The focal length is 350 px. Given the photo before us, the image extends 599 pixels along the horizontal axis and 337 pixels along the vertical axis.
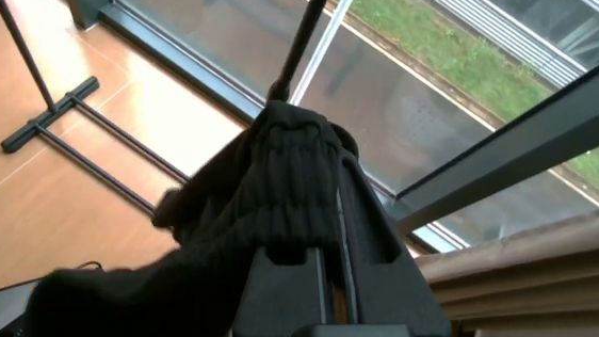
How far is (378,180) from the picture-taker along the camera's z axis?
1.426m

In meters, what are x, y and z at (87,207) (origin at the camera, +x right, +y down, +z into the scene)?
(-0.679, 0.125, 1.086)

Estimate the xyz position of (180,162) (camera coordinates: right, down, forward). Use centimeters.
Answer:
(-43.1, -2.1, 124.6)

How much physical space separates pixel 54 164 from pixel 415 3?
46.40 inches

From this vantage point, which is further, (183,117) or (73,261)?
(183,117)

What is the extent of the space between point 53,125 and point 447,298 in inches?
57.22

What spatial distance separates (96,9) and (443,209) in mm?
1472

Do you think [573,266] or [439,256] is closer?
[573,266]

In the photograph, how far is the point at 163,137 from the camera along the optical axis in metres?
1.260

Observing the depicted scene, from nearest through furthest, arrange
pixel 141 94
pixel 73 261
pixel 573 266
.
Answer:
pixel 573 266
pixel 73 261
pixel 141 94

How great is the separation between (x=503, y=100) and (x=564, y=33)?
0.207 meters

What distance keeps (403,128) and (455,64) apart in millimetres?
288

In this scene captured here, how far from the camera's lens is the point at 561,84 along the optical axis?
82.8 cm

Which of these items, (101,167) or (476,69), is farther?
(101,167)

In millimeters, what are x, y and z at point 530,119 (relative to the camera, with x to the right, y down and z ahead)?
(608, -128, 912)

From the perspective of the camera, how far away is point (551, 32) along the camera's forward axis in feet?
2.498

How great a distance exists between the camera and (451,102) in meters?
1.000

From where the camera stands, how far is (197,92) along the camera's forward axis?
1382 mm

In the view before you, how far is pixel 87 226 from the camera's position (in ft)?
3.492

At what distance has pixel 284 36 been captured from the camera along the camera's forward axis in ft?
3.665

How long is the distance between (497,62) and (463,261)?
605 mm

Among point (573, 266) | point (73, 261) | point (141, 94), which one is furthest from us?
point (141, 94)

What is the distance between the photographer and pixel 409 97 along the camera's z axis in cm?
105.4
